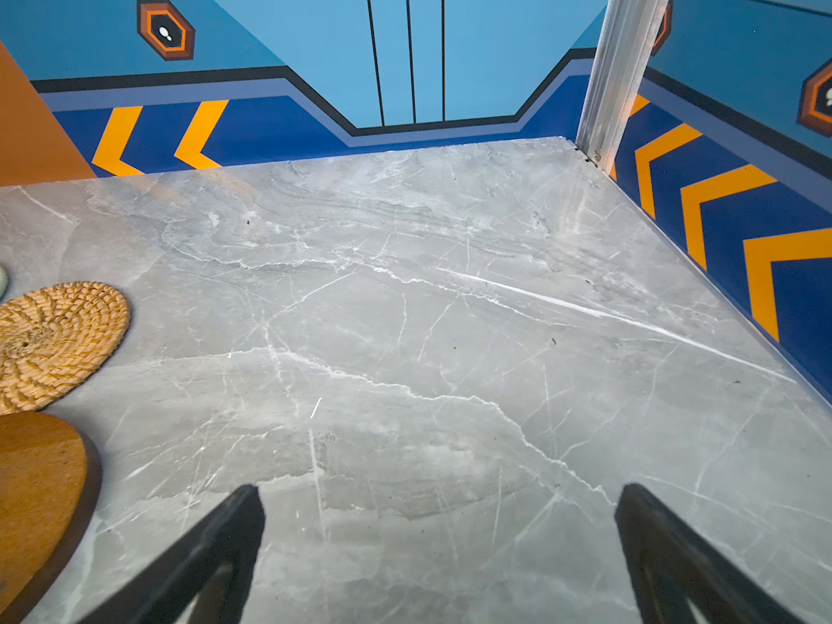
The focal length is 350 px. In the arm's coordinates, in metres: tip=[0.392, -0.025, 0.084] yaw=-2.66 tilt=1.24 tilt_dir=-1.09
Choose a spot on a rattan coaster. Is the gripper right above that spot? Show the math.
Rattan coaster: at (38, 343)
Where the gripper would land: (442, 562)
Error right in the picture ≈ -0.252 m
Error up in the picture ≈ 0.108 m
Picture right, in the arm's axes = (cos(yaw), sin(yaw)) = (cos(-2.66), sin(-2.66)) = (-0.886, -0.463)
Picture up, in the arm's axes = (-sin(yaw), cos(yaw)) = (0.463, -0.886)
Move = error right · picture right + error up · picture up = -0.252 · (-0.886, -0.463) + 0.108 · (0.463, -0.886) = (0.273, 0.021) m
Target = tip + move = (0.392, -0.025) + (0.273, 0.021) = (0.665, -0.004) m
Distance to move = √(0.273² + 0.021²) = 0.274 m
Lined up (within 0.02 m)? 0.274 ≥ 0.02, so no
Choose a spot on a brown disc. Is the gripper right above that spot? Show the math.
Brown disc: at (28, 462)
Where the gripper would land: (442, 562)
Error right in the picture ≈ -0.194 m
Error up in the picture ≈ 0.036 m
Picture right, in the arm's axes = (cos(yaw), sin(yaw)) = (cos(-2.66), sin(-2.66)) = (-0.886, -0.463)
Picture up, in the arm's axes = (-sin(yaw), cos(yaw)) = (0.463, -0.886)
Move = error right · picture right + error up · picture up = -0.194 · (-0.886, -0.463) + 0.036 · (0.463, -0.886) = (0.189, 0.058) m
Target = tip + move = (0.392, -0.025) + (0.189, 0.058) = (0.581, 0.033) m
Distance to move = √(0.189² + 0.058²) = 0.198 m
Lined up (within 0.02 m)? 0.198 ≥ 0.02, so no
